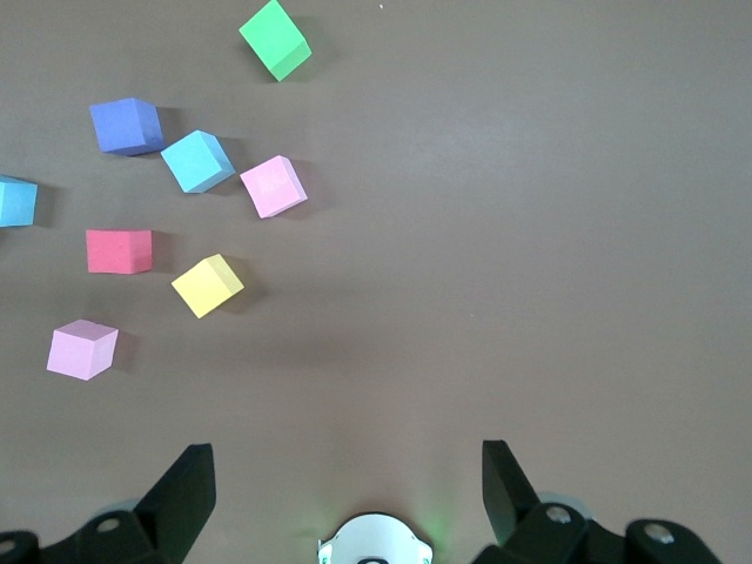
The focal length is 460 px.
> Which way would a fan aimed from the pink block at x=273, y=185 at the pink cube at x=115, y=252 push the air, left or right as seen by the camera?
left
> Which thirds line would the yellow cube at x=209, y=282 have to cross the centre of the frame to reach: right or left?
right
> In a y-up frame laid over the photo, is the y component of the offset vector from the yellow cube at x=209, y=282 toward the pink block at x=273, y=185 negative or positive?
positive
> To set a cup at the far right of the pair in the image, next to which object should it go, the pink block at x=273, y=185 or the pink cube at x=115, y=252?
the pink block
